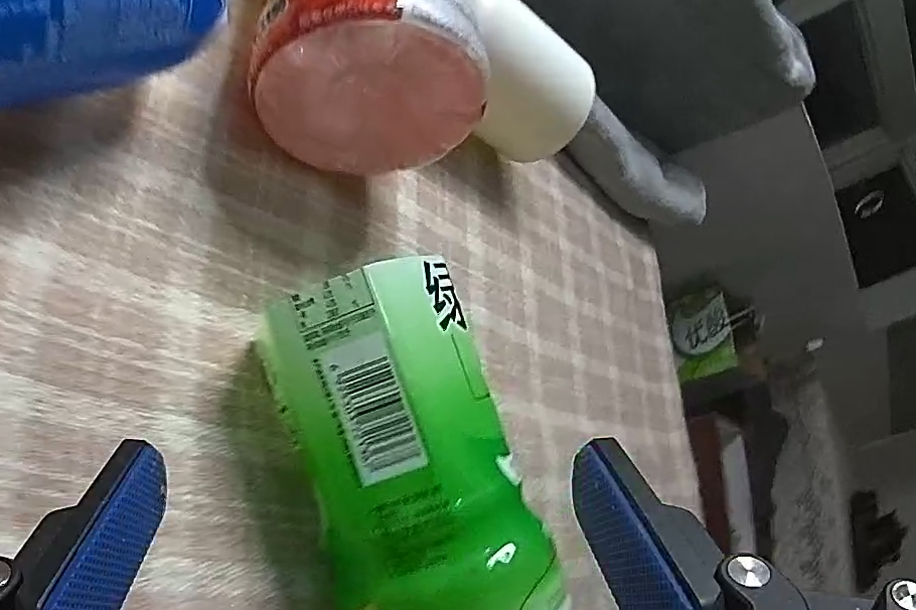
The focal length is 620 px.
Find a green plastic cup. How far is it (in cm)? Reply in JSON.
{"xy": [447, 577], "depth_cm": 13.9}
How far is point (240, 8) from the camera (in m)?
0.238
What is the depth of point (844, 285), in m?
0.719
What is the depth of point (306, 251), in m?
0.221
